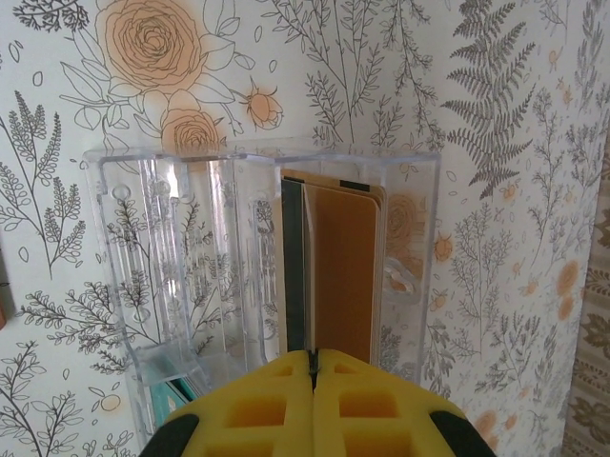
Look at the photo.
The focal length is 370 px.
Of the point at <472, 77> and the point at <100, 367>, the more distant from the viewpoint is the point at <472, 77>.
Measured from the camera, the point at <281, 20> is 18.0 cm away.
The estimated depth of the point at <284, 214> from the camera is 14.6 cm.
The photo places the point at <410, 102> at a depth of 23.1 cm.
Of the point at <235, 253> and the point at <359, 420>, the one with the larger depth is the point at <235, 253>.
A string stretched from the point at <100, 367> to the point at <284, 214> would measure 12.3 cm.
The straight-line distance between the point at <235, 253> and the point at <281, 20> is 11.9 cm.
